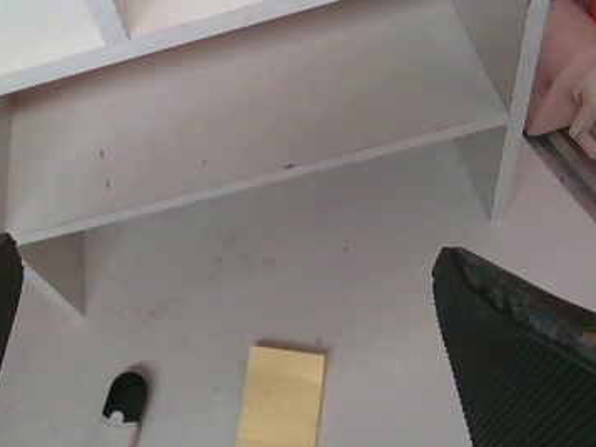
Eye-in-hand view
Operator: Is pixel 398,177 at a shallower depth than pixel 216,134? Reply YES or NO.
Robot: NO
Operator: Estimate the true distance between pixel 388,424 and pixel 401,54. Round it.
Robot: Approximately 23 centimeters
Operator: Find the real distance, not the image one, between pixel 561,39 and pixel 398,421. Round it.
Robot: Approximately 29 centimeters
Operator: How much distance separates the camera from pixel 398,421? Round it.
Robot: Approximately 43 centimeters
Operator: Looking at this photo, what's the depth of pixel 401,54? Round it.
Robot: Approximately 42 centimeters
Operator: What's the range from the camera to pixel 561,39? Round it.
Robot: Approximately 48 centimeters
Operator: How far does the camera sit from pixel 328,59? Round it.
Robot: Approximately 42 centimeters
